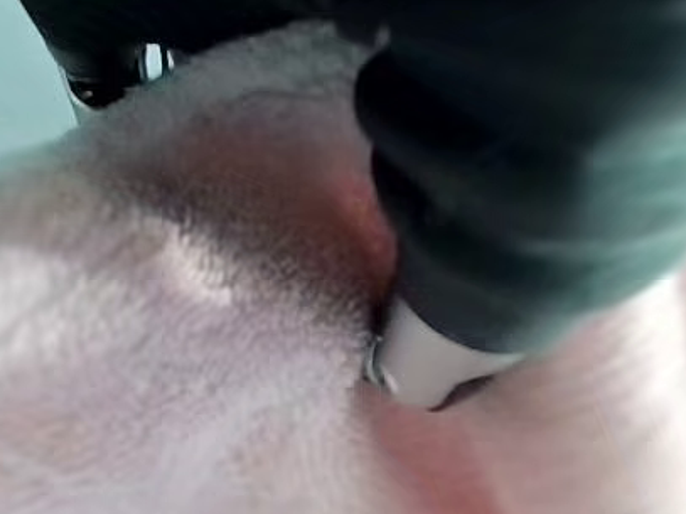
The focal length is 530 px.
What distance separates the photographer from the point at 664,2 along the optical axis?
45 millimetres

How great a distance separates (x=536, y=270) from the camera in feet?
0.335

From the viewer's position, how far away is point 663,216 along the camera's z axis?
0.225 ft

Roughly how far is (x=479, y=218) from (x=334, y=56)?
0.195ft

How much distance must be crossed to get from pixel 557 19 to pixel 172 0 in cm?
5.2

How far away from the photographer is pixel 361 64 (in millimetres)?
108

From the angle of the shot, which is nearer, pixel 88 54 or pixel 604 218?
pixel 604 218

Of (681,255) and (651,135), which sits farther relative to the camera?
(681,255)

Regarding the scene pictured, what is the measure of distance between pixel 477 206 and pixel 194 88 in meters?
0.081

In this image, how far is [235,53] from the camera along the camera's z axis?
12.1 cm

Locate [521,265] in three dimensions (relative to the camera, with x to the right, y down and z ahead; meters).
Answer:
(0.032, 0.002, 0.101)

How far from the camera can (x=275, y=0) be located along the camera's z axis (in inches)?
3.01

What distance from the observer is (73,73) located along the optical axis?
0.404 ft

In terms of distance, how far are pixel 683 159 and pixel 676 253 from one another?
0.193ft

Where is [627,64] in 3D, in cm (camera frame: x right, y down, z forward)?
(2.4, -1.6, 4.9)

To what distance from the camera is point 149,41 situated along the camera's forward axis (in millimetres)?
120
